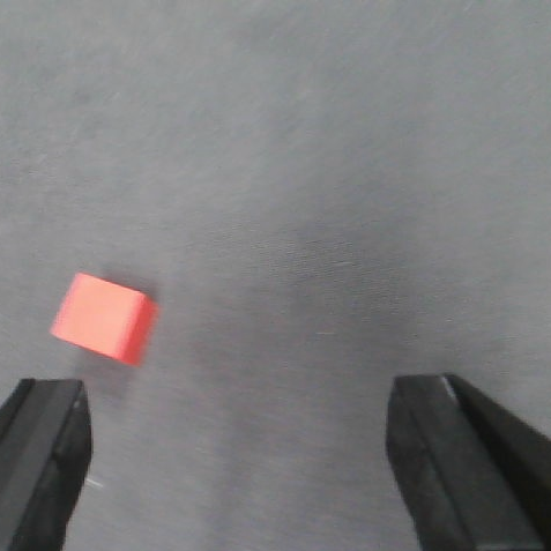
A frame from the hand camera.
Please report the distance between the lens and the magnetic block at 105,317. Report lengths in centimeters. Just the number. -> 29
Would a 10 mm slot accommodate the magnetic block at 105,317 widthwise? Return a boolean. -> False
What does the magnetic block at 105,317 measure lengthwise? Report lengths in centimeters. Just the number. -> 5
